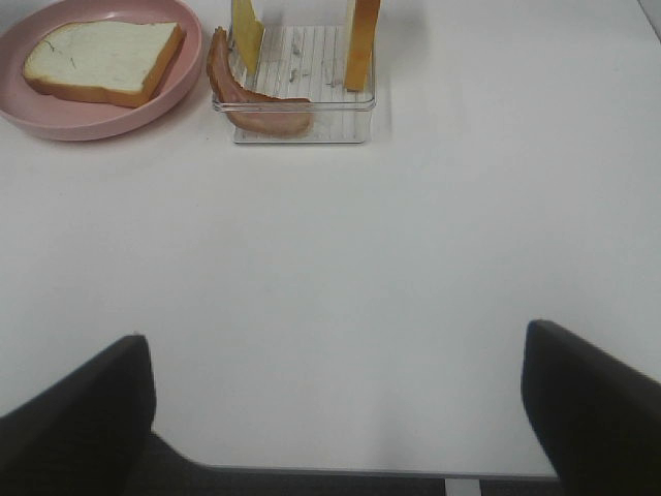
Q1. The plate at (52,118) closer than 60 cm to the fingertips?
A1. yes

